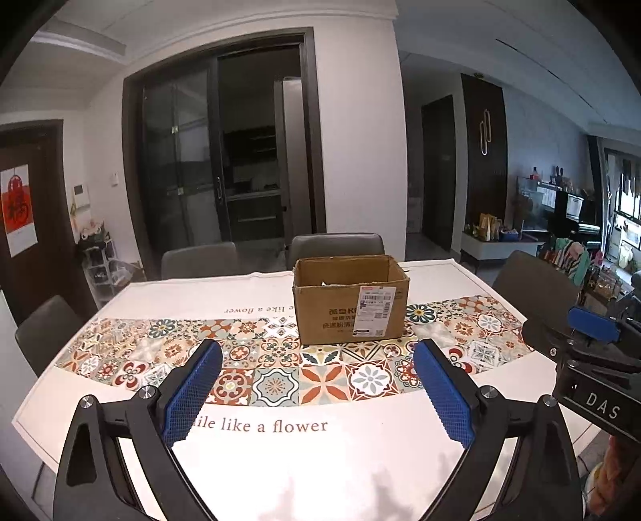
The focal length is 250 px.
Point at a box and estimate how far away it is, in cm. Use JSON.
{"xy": [351, 299], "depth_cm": 47.4}
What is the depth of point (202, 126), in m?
1.41
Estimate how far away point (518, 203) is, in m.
2.08
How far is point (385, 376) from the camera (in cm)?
42.8
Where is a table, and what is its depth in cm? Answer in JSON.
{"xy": [281, 461], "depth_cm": 28.1}
